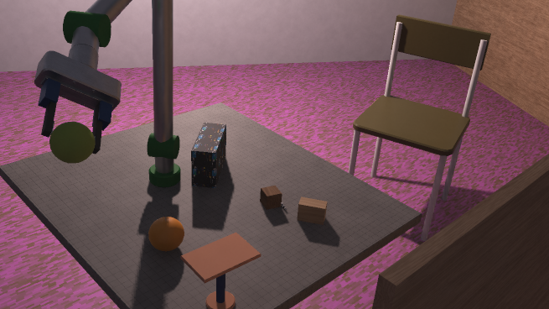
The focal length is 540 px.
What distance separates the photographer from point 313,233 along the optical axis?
50.65 inches

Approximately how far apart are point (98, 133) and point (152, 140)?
0.460 metres

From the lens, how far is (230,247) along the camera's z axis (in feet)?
3.396

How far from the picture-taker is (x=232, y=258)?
3.308 feet

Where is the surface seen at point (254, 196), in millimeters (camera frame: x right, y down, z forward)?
(-52, 107, 1409)

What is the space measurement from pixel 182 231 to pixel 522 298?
68.7 cm

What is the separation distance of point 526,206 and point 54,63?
0.750 metres

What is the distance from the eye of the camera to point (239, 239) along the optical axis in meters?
1.056

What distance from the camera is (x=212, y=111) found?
183.9cm

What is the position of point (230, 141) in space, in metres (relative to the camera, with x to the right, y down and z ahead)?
(-0.135, -0.039, 1.660)

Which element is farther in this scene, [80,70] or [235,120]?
[235,120]

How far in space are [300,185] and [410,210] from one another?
0.974 ft

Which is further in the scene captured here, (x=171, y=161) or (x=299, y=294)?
(x=171, y=161)

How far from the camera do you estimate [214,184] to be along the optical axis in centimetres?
142.4

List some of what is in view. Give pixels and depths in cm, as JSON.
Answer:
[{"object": "box", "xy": [209, 155], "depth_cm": 138.4}, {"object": "cube", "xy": [271, 197], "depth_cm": 134.5}, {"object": "block", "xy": [312, 211], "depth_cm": 130.5}]

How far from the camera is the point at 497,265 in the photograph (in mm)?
698

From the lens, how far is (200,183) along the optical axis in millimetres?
1427
